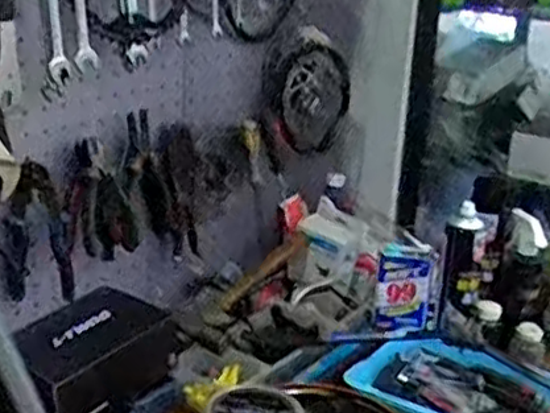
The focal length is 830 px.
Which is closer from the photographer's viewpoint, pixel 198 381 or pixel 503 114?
pixel 198 381

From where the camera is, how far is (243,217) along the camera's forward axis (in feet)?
4.53

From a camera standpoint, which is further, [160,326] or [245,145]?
[245,145]

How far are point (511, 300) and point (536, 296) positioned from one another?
0.05m

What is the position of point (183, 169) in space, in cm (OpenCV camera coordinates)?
(-13.7, -5.6, 125.9)

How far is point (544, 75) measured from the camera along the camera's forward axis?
1.39m

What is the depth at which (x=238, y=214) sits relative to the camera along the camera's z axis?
1.37m

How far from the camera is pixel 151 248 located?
4.102 ft

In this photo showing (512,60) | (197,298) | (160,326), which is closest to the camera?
(160,326)

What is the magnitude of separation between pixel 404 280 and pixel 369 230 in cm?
20.3

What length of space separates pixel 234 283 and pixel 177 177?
22.0cm

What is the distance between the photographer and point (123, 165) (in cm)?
113.8

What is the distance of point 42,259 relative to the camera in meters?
1.07

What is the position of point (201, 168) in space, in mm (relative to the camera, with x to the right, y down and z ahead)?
(-114, -59, 1290)

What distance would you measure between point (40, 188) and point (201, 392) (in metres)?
0.37

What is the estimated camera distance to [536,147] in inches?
56.31

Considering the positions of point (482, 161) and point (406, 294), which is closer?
point (406, 294)

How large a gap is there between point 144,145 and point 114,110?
8.3 centimetres

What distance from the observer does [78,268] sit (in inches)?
43.75

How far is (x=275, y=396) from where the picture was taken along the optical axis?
3.429ft

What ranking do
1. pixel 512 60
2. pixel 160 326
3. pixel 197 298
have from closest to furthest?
pixel 160 326 < pixel 197 298 < pixel 512 60

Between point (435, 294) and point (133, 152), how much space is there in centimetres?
54.0

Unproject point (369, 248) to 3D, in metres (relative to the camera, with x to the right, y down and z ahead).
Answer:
(0.169, 0.075, 1.485)
